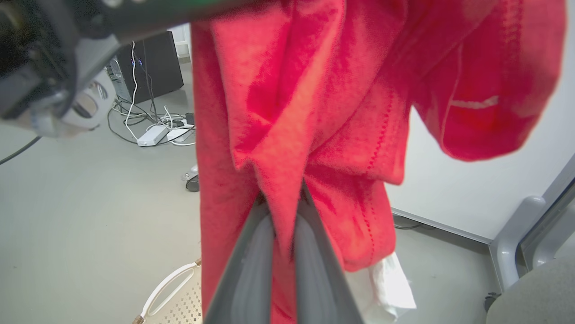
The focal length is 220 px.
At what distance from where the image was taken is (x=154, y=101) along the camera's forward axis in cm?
159.4

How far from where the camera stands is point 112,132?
4.060 ft

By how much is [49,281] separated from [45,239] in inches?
7.07

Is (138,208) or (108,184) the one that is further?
(108,184)

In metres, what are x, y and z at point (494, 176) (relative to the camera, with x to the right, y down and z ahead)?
(0.476, 0.036, 0.482)

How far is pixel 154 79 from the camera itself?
159.2 cm

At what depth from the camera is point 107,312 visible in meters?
0.481

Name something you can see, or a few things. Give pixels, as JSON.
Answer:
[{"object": "basket", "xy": [170, 288]}, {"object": "clothing", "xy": [314, 90]}]

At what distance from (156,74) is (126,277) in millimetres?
1508

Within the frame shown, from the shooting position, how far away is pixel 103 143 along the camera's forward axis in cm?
113.0

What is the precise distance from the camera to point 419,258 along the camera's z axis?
1.978 feet

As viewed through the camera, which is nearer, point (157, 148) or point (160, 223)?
point (160, 223)

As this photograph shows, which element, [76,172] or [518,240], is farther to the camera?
[76,172]

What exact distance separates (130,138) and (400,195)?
4.257ft

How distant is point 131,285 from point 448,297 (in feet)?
2.558

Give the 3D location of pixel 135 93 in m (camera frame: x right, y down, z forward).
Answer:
(-1.011, -0.451, 1.456)

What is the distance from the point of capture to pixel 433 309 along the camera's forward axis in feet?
1.612

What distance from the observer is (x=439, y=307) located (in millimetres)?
493
